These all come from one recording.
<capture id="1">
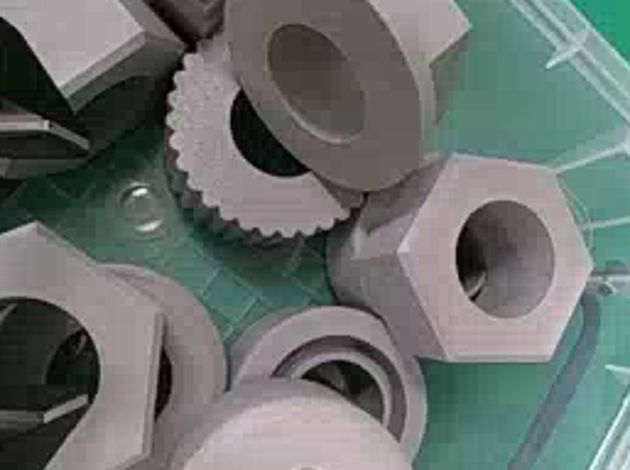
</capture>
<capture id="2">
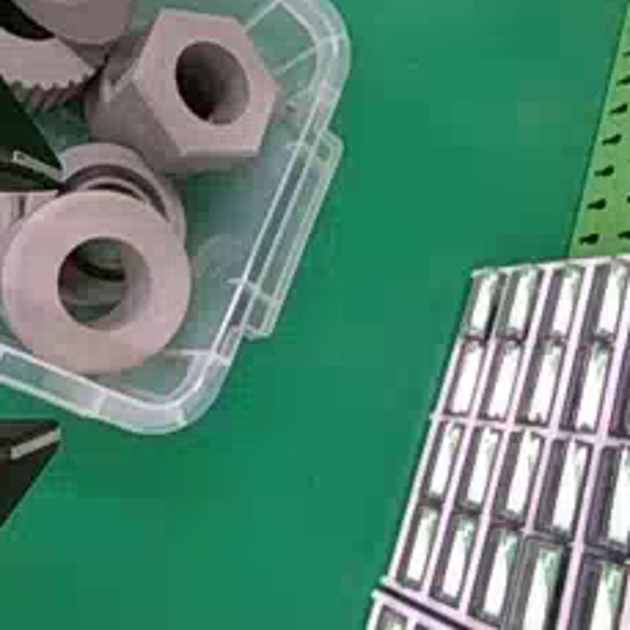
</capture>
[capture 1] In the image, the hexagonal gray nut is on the right.
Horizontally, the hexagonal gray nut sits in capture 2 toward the left.
